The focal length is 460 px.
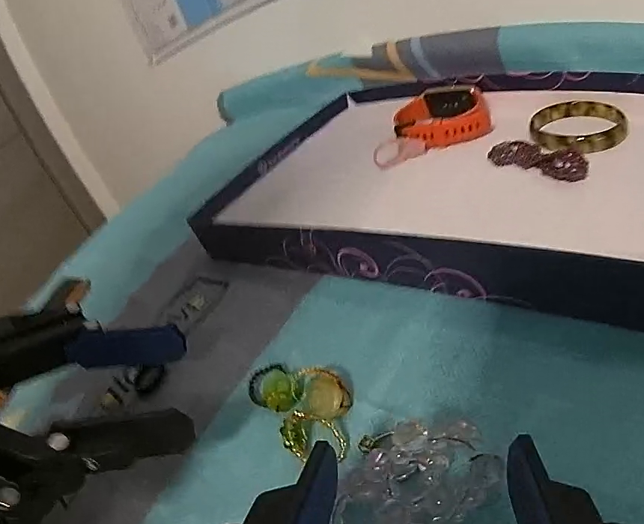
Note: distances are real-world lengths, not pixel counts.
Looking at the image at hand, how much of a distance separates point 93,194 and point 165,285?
1.276 m

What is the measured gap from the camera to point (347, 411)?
0.160 m

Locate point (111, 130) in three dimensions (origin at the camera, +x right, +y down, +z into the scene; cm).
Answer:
(-55.2, -35.2, 107.2)

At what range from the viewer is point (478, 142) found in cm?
27.6

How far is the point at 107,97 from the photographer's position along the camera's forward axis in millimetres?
969

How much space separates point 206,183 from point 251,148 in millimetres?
64

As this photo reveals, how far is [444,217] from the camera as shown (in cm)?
22.7

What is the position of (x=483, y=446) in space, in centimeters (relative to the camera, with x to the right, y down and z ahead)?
(4.8, 5.6, 12.6)

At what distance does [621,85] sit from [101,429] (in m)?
0.322

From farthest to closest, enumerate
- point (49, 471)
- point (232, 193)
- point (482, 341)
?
point (232, 193) > point (482, 341) > point (49, 471)

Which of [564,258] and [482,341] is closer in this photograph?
[564,258]

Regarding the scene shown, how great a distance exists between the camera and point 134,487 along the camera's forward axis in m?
0.180

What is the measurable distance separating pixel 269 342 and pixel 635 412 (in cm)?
15.7

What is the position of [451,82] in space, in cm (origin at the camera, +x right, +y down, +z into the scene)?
(8.8, -13.5, 31.2)

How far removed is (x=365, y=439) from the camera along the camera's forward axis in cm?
14.7

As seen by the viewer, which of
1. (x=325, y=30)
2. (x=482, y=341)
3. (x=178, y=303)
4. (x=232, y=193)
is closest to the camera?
(x=482, y=341)

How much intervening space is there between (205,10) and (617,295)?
2.141ft

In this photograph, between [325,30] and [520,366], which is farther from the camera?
[325,30]

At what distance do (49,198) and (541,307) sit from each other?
149.9 centimetres

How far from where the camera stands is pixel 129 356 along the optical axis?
20.3 cm

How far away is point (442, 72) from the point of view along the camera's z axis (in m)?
0.406

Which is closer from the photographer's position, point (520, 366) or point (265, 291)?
point (520, 366)

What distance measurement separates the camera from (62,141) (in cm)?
127.9
